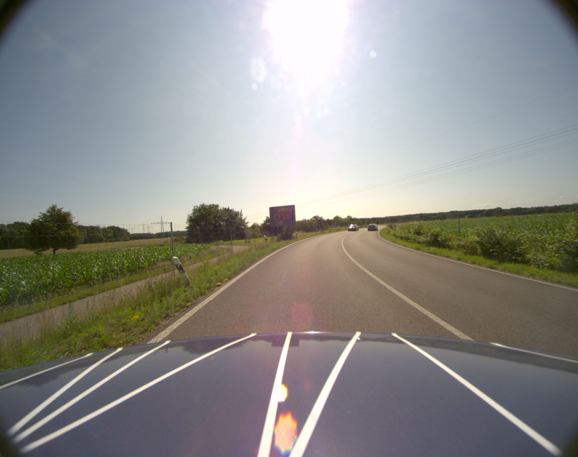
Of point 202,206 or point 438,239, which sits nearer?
point 438,239

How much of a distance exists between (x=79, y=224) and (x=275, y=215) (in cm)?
2870

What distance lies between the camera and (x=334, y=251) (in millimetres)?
13201

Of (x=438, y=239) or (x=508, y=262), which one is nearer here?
(x=508, y=262)

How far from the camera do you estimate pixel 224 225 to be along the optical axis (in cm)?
4803

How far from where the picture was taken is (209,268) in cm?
840

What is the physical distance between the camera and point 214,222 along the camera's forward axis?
1778 inches

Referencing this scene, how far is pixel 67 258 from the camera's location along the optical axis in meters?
18.0

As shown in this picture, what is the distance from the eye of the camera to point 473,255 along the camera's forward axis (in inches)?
389

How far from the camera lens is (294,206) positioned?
2567cm

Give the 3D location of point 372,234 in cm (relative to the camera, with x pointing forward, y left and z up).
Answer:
(2968, -1201, -59)

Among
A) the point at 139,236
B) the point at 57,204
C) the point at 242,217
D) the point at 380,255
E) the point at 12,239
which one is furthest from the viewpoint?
the point at 242,217

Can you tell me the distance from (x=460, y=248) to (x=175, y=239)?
6080 centimetres

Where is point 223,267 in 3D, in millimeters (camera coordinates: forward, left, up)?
(8358, 2763, -1512)

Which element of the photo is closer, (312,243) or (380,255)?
(380,255)

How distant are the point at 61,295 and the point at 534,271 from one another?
17742mm

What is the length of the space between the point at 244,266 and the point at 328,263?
12.3ft

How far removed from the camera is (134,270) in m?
12.1

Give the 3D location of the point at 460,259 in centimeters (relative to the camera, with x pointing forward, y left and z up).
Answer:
(910, -765, -130)

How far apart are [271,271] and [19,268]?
59.3 feet

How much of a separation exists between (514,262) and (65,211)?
45662 mm

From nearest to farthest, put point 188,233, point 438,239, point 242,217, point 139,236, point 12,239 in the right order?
point 12,239, point 139,236, point 438,239, point 188,233, point 242,217

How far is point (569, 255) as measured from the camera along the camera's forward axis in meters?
6.22
